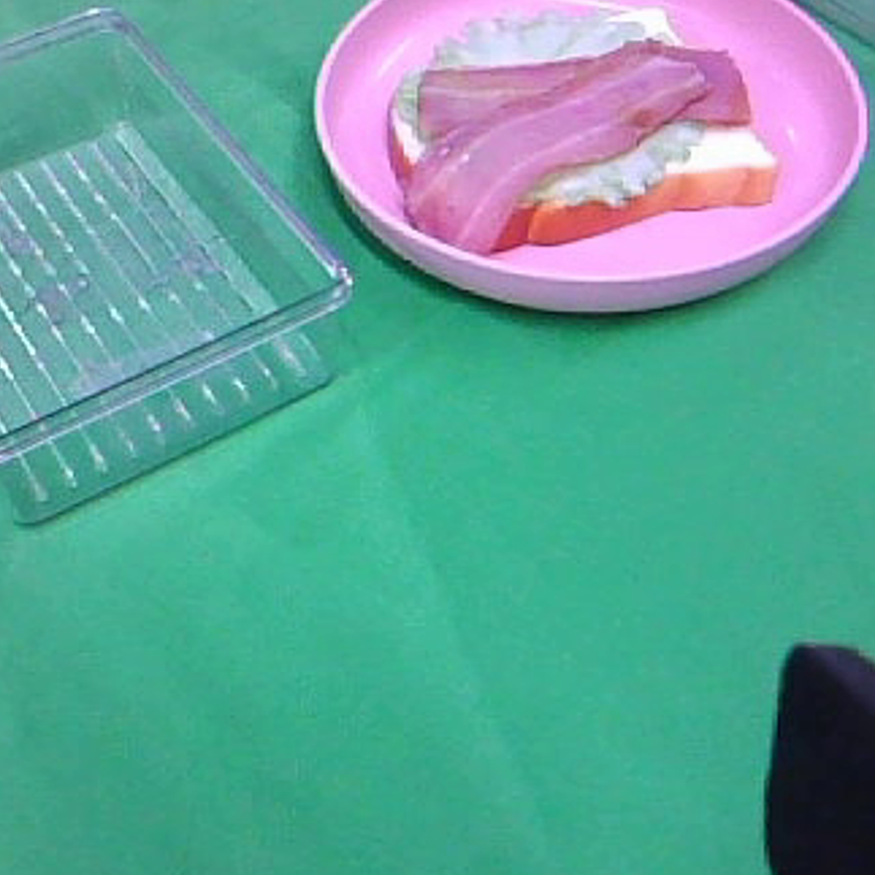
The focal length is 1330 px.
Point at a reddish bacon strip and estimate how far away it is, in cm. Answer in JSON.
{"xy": [464, 185], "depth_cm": 49.5}
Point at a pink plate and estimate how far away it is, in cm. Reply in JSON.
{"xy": [670, 258], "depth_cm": 49.8}
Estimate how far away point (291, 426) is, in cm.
45.9
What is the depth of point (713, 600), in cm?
41.0
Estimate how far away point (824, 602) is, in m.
0.41
